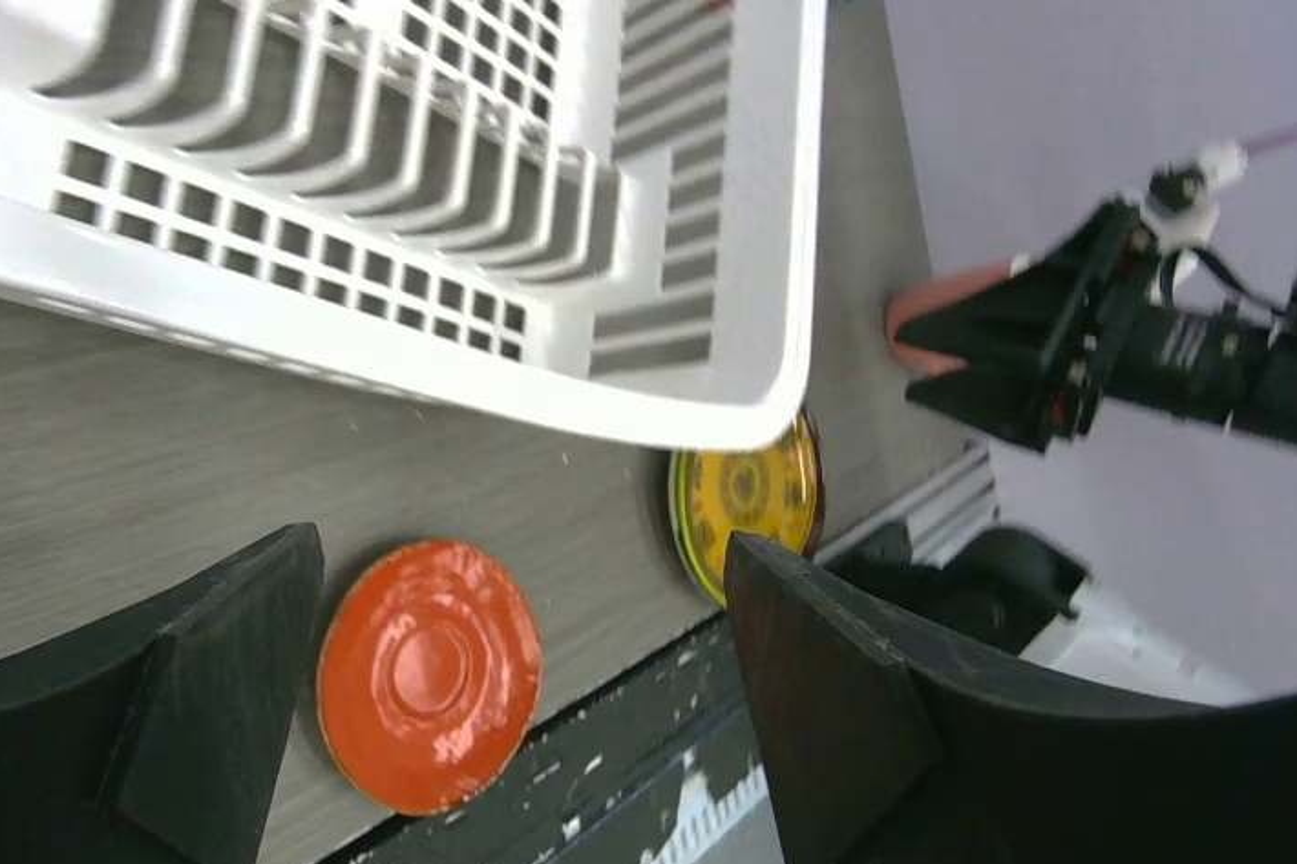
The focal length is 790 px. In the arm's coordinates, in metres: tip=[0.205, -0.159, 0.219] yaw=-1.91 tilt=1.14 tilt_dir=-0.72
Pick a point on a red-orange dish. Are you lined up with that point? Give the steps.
Red-orange dish: at (433, 656)
Where the gripper would land if lowered vertically: (192, 539)
Gap right in the picture: about 0.107 m
Gap up in the picture: about -0.053 m
Picture right, in the arm's axes = (cos(yaw), sin(yaw)) = (cos(-1.91), sin(-1.91)) = (-0.333, -0.943)
Picture up, in the arm's axes = (-sin(yaw), cos(yaw)) = (0.943, -0.333)
Move = gap right * picture right + gap up * picture up = 0.107 * (-0.333, -0.943) + (-0.053) * (0.943, -0.333) = (-0.086, -0.083) m
Goal = tip + move = (0.205, -0.159) + (-0.086, -0.083) = (0.119, -0.242) m
Distance to move = sqrt((-0.086)^2 + (-0.083)^2) = 0.120 m
Lined up (within 0.02 m)? 0.120 >= 0.02, so no
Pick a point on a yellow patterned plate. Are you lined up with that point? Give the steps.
Yellow patterned plate: at (735, 492)
Where the gripper would land if lowered vertically: (192, 539)
Gap right in the picture: about 0.330 m
Gap up in the picture: about 0.032 m
Picture right, in the arm's axes = (cos(yaw), sin(yaw)) = (cos(-1.91), sin(-1.91)) = (-0.333, -0.943)
Picture up, in the arm's axes = (-sin(yaw), cos(yaw)) = (0.943, -0.333)
Move = gap right * picture right + gap up * picture up = 0.330 * (-0.333, -0.943) + 0.032 * (0.943, -0.333) = (-0.080, -0.322) m
Goal = tip + move = (0.205, -0.159) + (-0.080, -0.322) = (0.125, -0.481) m
Distance to move = sqrt((-0.080)^2 + (-0.322)^2) = 0.332 m
Lined up (within 0.02 m)? 0.332 >= 0.02, so no
